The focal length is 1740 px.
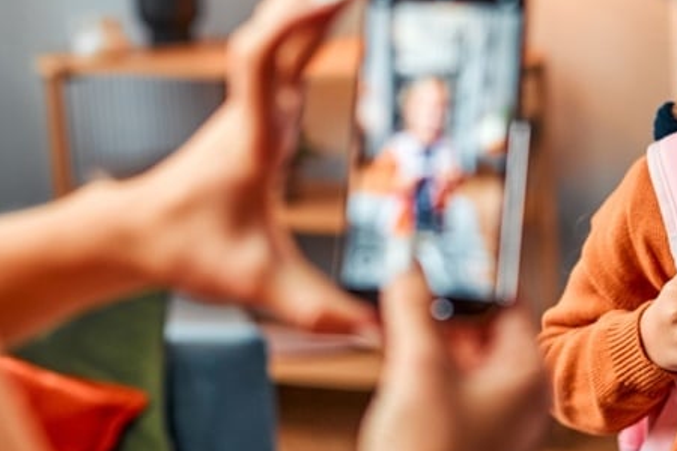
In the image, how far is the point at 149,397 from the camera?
2.46 m

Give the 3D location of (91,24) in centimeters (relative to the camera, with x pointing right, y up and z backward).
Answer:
(-55, 45, -394)

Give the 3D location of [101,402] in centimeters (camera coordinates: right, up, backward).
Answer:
(-32, -24, -241)

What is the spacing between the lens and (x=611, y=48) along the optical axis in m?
3.59

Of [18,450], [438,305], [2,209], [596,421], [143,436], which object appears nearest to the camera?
[18,450]

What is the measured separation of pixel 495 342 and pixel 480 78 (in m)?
0.32

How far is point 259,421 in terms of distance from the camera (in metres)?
2.53

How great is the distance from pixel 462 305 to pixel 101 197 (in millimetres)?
117

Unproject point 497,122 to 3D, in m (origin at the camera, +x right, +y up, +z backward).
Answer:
(0.06, 0.04, -0.69)

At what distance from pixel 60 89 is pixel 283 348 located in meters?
0.74

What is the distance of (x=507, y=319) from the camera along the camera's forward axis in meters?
0.44

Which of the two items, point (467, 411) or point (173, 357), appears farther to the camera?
point (173, 357)

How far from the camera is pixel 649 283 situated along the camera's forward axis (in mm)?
1213

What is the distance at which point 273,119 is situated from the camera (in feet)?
1.59

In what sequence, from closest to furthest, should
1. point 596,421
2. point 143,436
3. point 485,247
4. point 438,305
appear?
point 438,305
point 485,247
point 596,421
point 143,436

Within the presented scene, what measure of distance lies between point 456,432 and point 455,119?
31 cm

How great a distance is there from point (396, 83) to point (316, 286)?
0.92 feet

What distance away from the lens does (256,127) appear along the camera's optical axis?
48cm

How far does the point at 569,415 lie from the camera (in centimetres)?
120

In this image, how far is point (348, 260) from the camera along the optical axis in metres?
0.67

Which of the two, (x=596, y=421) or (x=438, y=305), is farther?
(x=596, y=421)

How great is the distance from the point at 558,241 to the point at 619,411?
252cm

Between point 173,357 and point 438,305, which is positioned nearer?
point 438,305
